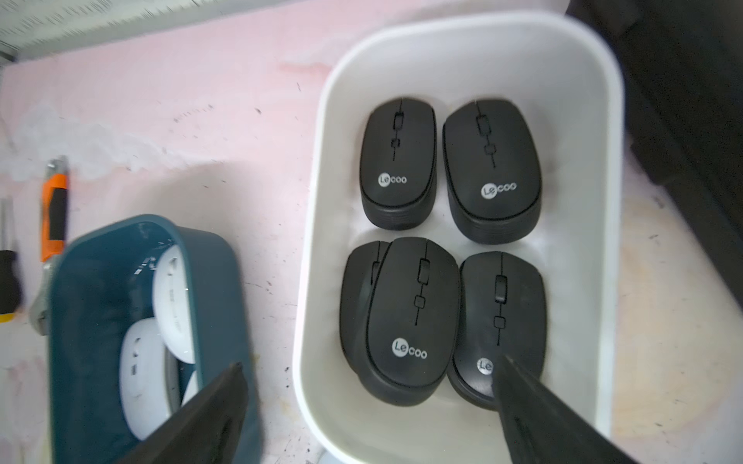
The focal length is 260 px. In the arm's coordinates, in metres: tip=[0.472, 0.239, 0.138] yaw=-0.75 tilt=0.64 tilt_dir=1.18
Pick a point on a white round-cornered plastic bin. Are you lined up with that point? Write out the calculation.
White round-cornered plastic bin: pixel (532, 58)
Going straight down, the gripper lands at: (394, 334)
Gap right in the picture ≈ 0.084 m
Gap up in the picture ≈ 0.153 m
Picture right, in the arm's axes = (cos(yaw), sin(yaw)) = (cos(-0.75), sin(-0.75)) = (0.732, -0.682)
Picture up, in the arm's axes = (-sin(yaw), cos(yaw)) = (0.682, 0.732)
Move = gap right · picture right + gap up · picture up = 0.084 · (0.732, -0.682) + 0.153 · (0.682, 0.732) = (0.166, 0.055) m
Goal = tip + move = (0.472, 0.239) + (0.166, 0.055) = (0.638, 0.294) m
Distance to move = √(0.166² + 0.055²) = 0.175 m
Lined up (within 0.02 m)? 0.175 ≥ 0.02, so no
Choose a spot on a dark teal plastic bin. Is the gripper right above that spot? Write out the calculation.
Dark teal plastic bin: pixel (101, 294)
Going straight down, the gripper lands at: (394, 334)
Gap right in the picture ≈ -0.298 m
Gap up in the picture ≈ 0.008 m
Picture right, in the arm's axes = (cos(yaw), sin(yaw)) = (cos(-0.75), sin(-0.75)) = (0.732, -0.682)
Picture up, in the arm's axes = (-sin(yaw), cos(yaw)) = (0.682, 0.732)
Move = gap right · picture right + gap up · picture up = -0.298 · (0.732, -0.682) + 0.008 · (0.682, 0.732) = (-0.213, 0.209) m
Goal = tip + move = (0.472, 0.239) + (-0.213, 0.209) = (0.259, 0.448) m
Distance to move = √((-0.213)² + 0.209²) = 0.298 m
Lined up (within 0.02 m)? 0.298 ≥ 0.02, so no
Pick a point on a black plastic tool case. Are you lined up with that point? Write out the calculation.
Black plastic tool case: pixel (674, 42)
Going straight down, the gripper lands at: (394, 334)
Gap right in the picture ≈ 0.140 m
Gap up in the picture ≈ 0.139 m
Picture right, in the arm's axes = (cos(yaw), sin(yaw)) = (cos(-0.75), sin(-0.75)) = (0.732, -0.682)
Picture up, in the arm's axes = (-sin(yaw), cos(yaw)) = (0.682, 0.732)
Move = gap right · picture right + gap up · picture up = 0.140 · (0.732, -0.682) + 0.139 · (0.682, 0.732) = (0.197, 0.006) m
Goal = tip + move = (0.472, 0.239) + (0.197, 0.006) = (0.669, 0.245) m
Distance to move = √(0.197² + 0.006²) = 0.197 m
Lined up (within 0.02 m)? 0.197 ≥ 0.02, so no
